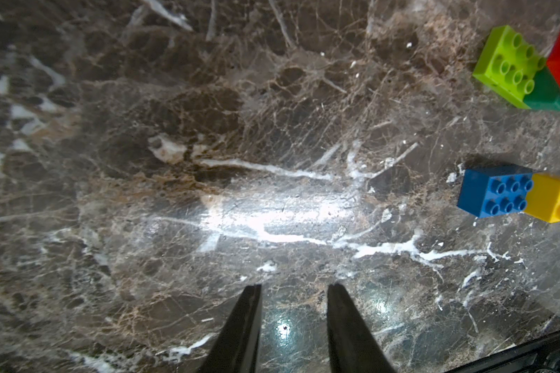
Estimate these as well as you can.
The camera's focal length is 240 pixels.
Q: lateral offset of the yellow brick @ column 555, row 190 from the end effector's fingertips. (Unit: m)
About 0.196 meters right, I think.
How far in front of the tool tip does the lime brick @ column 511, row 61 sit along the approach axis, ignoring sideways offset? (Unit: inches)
Roughly 4.4 inches ahead of the tips.
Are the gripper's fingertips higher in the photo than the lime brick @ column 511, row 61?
No.
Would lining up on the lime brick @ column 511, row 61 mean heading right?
yes
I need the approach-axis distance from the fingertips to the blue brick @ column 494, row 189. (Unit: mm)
85 millimeters along the approach axis.
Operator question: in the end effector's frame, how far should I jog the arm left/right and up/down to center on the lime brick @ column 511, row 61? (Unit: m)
The gripper should go 0.149 meters right and 0.073 meters up.
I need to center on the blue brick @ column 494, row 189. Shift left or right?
That's right.
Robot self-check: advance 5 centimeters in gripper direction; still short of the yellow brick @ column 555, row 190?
yes
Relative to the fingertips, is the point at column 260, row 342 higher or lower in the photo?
In the photo, the point at column 260, row 342 appears lower than the fingertips.
